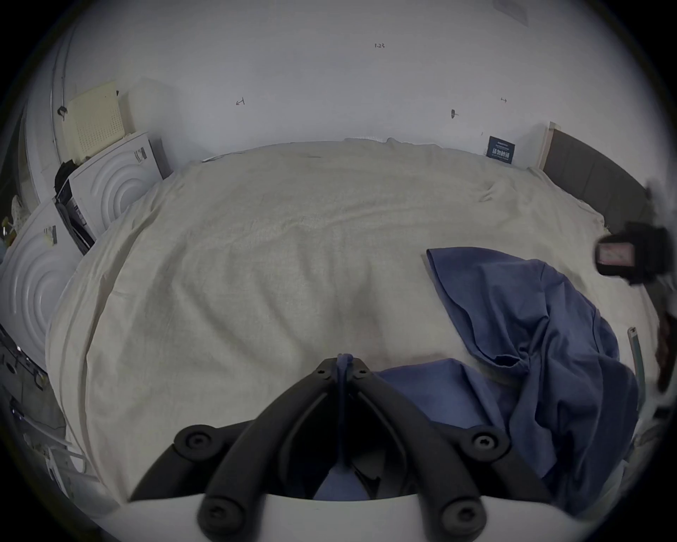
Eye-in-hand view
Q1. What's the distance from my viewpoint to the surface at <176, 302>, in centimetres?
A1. ~19.1 cm

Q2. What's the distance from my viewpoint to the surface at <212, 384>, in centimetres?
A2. ~13.7 cm

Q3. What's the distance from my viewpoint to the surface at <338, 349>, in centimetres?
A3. ~16.2 cm

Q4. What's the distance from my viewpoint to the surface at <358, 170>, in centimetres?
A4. ~41.3 cm

